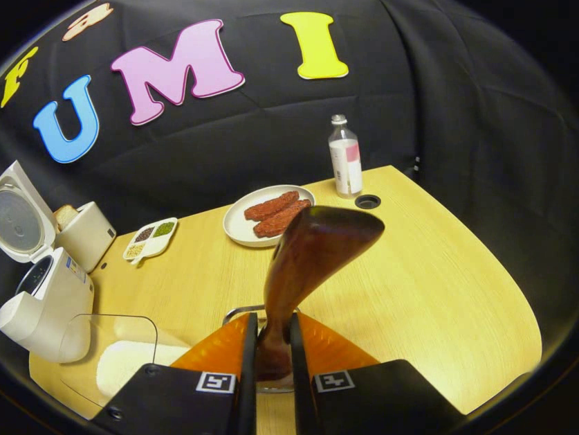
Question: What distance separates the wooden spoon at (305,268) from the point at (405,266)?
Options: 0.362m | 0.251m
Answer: 0.251m

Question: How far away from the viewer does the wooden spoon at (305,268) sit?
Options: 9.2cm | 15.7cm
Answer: 9.2cm

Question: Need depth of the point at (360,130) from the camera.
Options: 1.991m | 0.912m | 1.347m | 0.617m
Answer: 0.617m

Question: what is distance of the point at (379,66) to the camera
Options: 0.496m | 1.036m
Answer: 0.496m

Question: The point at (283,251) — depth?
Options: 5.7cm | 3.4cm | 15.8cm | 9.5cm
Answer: 9.5cm

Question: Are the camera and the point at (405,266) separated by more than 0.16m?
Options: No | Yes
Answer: Yes

